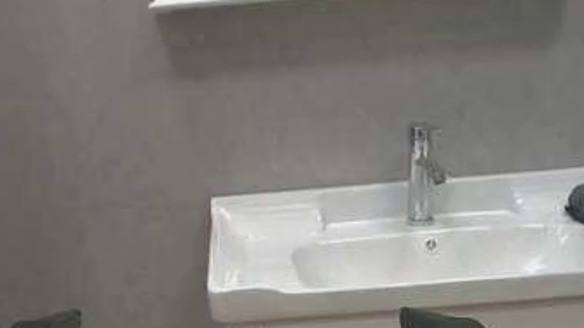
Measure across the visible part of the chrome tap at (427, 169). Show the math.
Physical size ~ 18.9 cm
Endpoints: (425, 224), (429, 125)
Size in the image = sqrt((429 - 425)**2 + (224 - 125)**2) = 99 px
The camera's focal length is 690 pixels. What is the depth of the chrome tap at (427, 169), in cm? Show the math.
Distance from the camera = focal length * physical size / size in the image = 690 * 18.9 / 99 = 131.7 cm
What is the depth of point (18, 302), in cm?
141.8
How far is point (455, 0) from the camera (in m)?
1.299
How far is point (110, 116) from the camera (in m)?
1.351
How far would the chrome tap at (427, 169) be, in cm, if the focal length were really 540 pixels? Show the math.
Distance from the camera = focal length * physical size / size in the image = 540 * 18.9 / 99 = 103.1 cm
